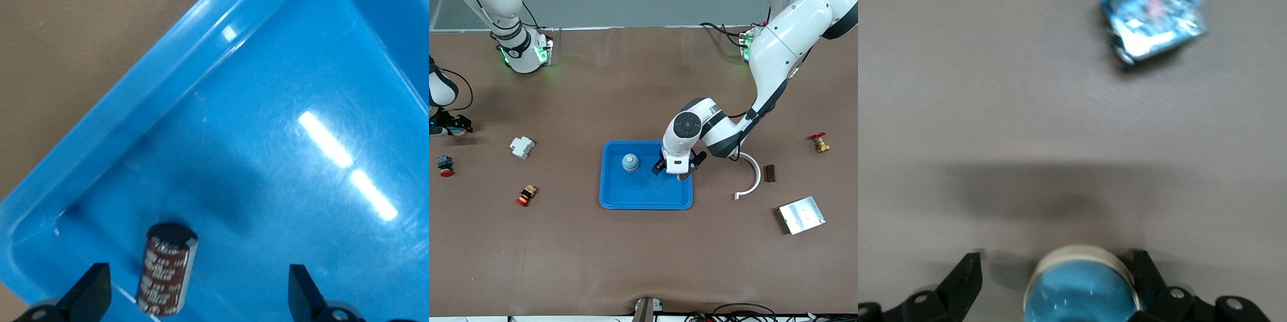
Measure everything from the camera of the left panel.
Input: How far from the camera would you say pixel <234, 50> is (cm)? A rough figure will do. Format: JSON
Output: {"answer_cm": 16}
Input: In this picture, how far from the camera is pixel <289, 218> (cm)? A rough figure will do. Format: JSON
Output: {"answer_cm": 18}
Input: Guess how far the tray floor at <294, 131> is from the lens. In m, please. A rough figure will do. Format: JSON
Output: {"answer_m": 0.17}
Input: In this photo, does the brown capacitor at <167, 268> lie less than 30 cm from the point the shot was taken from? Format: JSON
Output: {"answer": true}
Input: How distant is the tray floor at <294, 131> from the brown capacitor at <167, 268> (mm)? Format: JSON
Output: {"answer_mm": 103}
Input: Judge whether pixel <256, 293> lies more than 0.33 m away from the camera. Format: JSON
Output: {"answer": false}
